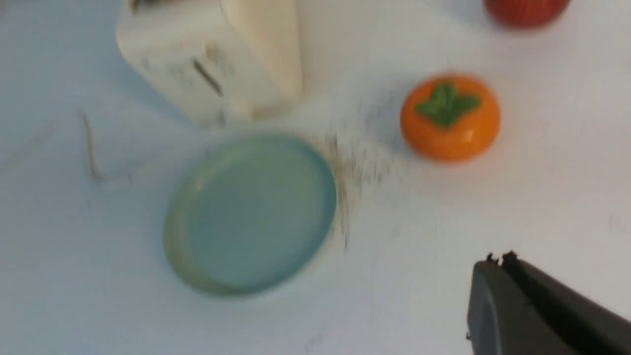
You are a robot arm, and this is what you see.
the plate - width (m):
0.178
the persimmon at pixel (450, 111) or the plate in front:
persimmon
